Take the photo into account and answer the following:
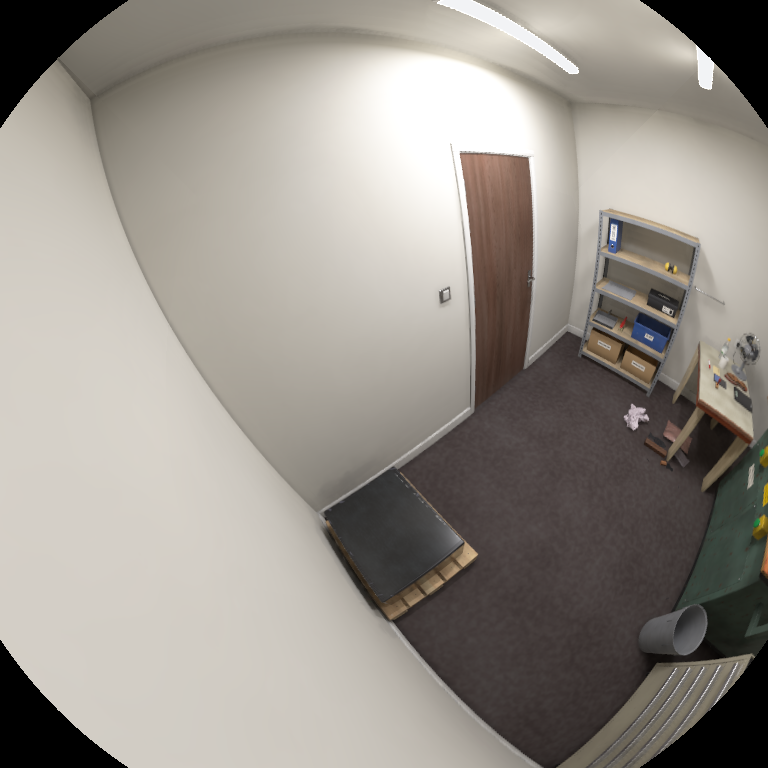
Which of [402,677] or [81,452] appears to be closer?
[81,452]

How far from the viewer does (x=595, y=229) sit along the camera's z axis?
6.341 ft

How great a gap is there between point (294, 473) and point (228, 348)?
0.862 meters

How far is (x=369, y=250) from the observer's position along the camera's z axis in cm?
114.1

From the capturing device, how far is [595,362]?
7.981 feet

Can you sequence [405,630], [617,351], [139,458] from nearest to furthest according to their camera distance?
[139,458], [405,630], [617,351]

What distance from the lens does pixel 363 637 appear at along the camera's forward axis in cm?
71.0

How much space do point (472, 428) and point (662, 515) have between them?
5.964ft

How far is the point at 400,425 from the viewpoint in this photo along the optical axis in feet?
6.117

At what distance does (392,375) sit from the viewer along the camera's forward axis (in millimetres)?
1595

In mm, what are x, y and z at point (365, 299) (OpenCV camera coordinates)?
(-86, -395, 1258)

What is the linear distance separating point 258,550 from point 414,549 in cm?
93.8

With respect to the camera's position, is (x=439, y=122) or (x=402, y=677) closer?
(x=402, y=677)

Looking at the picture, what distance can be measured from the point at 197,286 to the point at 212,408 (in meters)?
0.464

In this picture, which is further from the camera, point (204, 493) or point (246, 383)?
point (246, 383)

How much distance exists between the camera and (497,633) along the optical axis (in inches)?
41.30

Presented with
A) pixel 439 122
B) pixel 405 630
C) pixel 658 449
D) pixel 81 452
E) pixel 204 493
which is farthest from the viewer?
pixel 658 449

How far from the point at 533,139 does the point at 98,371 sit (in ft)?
8.370

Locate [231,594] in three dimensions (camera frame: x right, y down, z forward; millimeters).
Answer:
(-267, 369, 337)

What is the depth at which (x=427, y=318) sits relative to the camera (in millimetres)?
1535

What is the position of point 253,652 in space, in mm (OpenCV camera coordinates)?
(-205, 421, 254)

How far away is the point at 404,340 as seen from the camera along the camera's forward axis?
4.980ft

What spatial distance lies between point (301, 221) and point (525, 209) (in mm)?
1612
